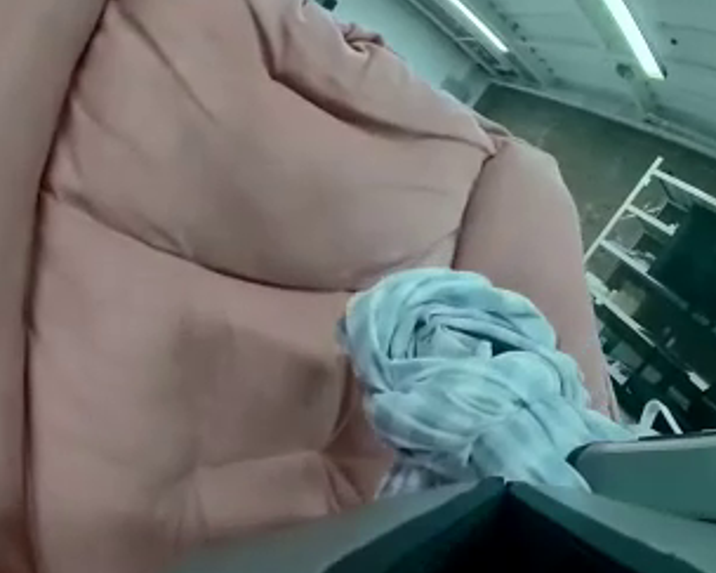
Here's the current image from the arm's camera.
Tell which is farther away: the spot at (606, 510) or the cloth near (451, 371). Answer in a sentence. The cloth near (451, 371) is the farther one.
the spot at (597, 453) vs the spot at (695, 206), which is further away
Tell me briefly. Farther: the spot at (695, 206)
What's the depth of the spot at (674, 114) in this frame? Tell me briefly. Approximately 2.693m.
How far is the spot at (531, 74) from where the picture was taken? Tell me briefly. 4.157m from the camera.
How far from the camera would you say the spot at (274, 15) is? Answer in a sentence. Its depth is about 0.230m.
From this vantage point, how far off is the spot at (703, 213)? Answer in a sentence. Its depth is about 1.945m.
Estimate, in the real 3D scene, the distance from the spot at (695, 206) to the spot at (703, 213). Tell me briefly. Close to 0.104m.
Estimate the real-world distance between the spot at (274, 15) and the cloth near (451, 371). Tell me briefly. Close to 0.260m.
